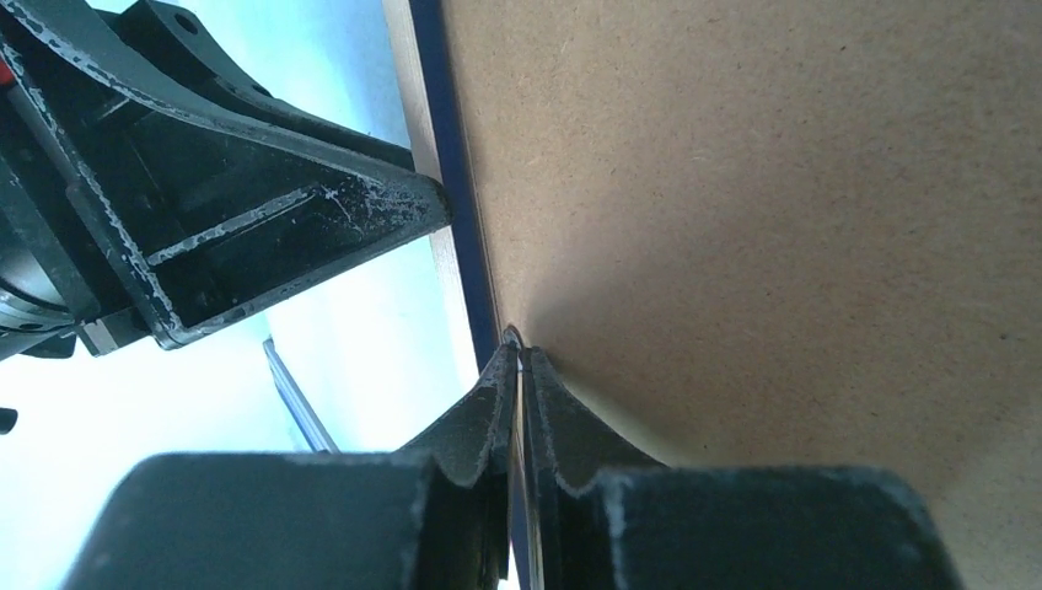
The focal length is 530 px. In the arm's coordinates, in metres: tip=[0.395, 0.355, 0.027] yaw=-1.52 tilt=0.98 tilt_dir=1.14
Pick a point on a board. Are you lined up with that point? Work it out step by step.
Board: at (762, 184)
Spot straight below the gripper: (532, 349)
Offset right in the picture ≈ 0.055 m
Offset up in the picture ≈ 0.061 m
Picture right, in the arm's axes = (cos(yaw), sin(yaw)) = (cos(-1.52), sin(-1.52)) = (0.051, -0.999)
Picture up, in the arm's axes = (-sin(yaw), cos(yaw)) = (0.999, 0.051)
Move = offset right · picture right + offset up · picture up = 0.055 · (0.051, -0.999) + 0.061 · (0.999, 0.051) = (0.064, -0.052) m
Goal = tip + move = (0.395, 0.355) + (0.064, -0.052) = (0.459, 0.303) m
Length of the move = √(0.064² + (-0.052)²) = 0.082 m
Lined up (within 0.02 m)? 0.082 ≥ 0.02, so no
